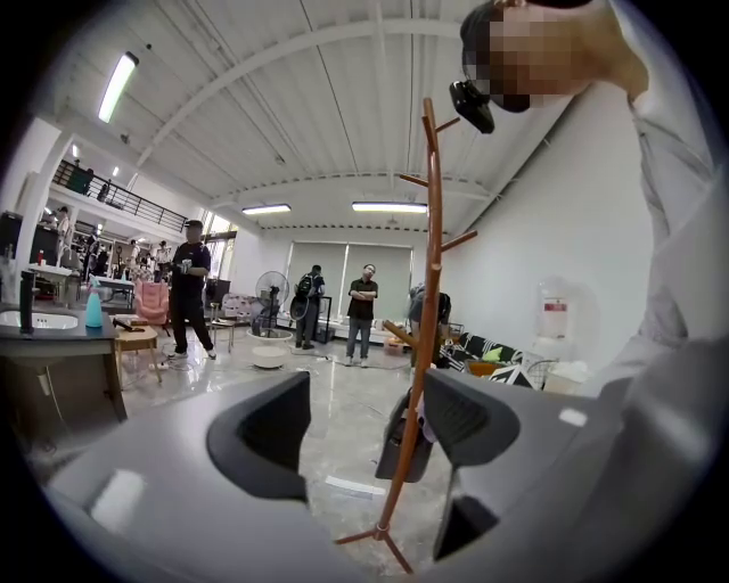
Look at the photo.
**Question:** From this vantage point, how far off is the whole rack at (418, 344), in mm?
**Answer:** Roughly 335 millimeters

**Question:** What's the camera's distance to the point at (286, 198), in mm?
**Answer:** Roughly 2971 millimeters

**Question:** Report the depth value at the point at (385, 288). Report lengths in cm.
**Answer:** Roughly 413.6 centimeters

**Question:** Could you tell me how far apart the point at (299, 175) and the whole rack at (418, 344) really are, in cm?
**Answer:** Roughly 301.3 centimeters

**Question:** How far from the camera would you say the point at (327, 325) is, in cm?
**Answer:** Roughly 352.9 centimeters

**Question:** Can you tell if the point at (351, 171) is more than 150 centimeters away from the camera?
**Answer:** Yes

